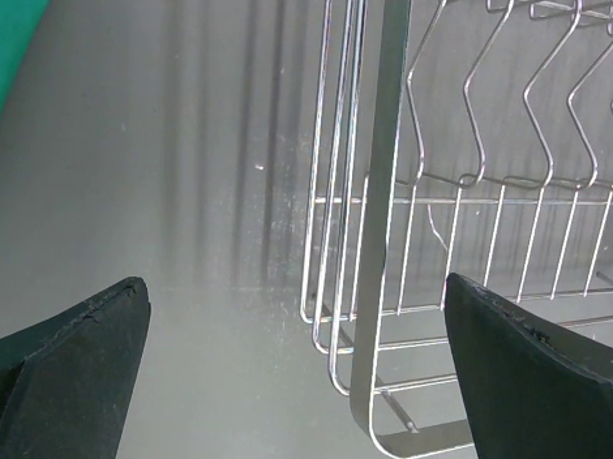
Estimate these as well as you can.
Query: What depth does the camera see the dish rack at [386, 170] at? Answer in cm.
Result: 16.4cm
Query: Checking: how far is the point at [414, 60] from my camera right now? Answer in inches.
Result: 10.9in
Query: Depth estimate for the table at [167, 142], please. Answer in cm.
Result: 23.6cm
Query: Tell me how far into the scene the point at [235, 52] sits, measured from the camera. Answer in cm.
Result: 23.9cm
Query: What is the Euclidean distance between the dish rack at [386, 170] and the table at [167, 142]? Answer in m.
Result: 0.118m
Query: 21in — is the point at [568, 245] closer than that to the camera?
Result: yes
